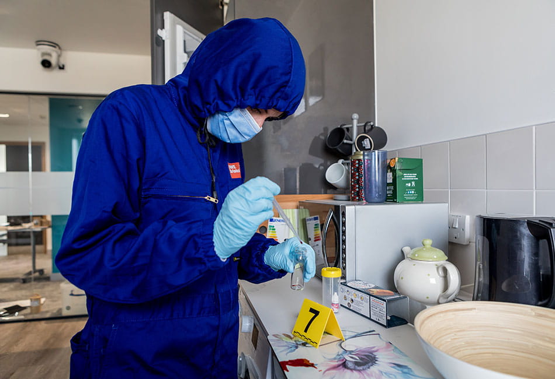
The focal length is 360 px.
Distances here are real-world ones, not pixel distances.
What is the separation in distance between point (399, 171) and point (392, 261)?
13.1 inches

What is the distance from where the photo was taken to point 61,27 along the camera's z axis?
3.07 meters

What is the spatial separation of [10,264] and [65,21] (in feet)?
7.82

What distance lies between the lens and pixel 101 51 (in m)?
3.59

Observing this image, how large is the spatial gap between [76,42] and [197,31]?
2.26m

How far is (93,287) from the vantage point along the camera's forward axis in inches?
26.1

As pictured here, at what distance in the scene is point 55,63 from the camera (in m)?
3.47

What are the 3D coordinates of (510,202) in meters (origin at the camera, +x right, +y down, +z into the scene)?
(0.73, 0.04, 1.11)

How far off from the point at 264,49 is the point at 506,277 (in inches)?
31.2

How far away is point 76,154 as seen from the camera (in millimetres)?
3553

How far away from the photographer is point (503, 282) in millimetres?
880

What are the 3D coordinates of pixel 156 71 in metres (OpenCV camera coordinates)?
(-0.53, -0.52, 1.57)

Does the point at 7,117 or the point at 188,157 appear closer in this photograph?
the point at 188,157

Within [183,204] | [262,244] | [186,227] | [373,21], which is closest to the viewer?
[186,227]

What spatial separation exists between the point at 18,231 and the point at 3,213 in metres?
0.22

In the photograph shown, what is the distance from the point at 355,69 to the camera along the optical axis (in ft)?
6.17

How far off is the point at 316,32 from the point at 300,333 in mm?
1523

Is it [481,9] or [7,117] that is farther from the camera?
[7,117]

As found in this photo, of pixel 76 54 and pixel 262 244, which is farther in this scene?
pixel 76 54

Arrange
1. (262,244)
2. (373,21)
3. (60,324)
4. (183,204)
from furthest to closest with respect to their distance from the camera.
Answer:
(60,324), (373,21), (262,244), (183,204)

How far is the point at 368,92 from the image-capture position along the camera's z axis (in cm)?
189

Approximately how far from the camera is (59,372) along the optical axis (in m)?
2.41

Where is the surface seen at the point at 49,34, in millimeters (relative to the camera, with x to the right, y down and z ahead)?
(-2032, -1390, 3178)
